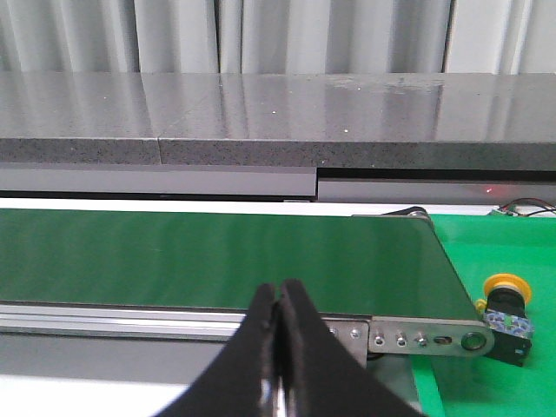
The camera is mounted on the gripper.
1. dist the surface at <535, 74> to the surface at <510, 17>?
Approximately 15.9cm
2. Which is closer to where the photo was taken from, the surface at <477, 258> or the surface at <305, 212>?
The surface at <477, 258>
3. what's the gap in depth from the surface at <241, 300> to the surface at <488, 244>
Approximately 19.1cm
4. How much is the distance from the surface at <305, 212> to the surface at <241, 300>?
Approximately 29.6cm
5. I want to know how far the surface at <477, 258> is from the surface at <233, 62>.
Approximately 88.7cm
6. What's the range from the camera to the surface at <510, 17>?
Approximately 106.0cm
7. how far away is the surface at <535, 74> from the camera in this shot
Approximately 110.2cm
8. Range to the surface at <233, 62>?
Approximately 117.2cm
